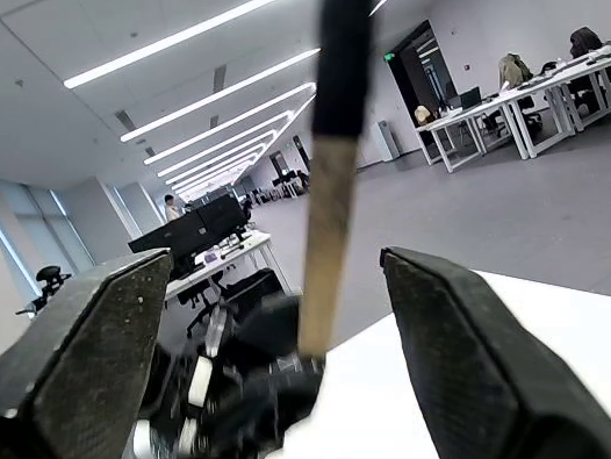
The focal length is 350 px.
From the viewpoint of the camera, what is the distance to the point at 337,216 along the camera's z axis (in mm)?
95

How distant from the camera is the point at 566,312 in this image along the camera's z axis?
1.761 ft

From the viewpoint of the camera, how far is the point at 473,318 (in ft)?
0.21

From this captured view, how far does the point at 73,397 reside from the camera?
0.06 meters

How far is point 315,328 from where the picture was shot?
11.5cm

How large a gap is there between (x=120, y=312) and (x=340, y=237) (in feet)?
0.19

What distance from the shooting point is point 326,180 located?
0.09 meters

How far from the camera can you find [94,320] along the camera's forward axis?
2.45 inches

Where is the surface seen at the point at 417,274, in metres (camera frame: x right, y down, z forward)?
(0.025, 0.010, 0.082)

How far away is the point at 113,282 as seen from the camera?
2.79 inches

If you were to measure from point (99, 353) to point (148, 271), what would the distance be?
0.088 feet

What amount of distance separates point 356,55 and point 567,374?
6.9 centimetres

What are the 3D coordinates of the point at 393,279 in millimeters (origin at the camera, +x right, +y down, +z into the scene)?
(23, 13, 96)

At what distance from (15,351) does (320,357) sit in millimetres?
90

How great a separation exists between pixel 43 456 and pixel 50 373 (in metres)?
0.01

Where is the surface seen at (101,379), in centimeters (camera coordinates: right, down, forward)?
(-3.7, 2.7, 6.2)

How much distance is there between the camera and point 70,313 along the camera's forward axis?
61mm
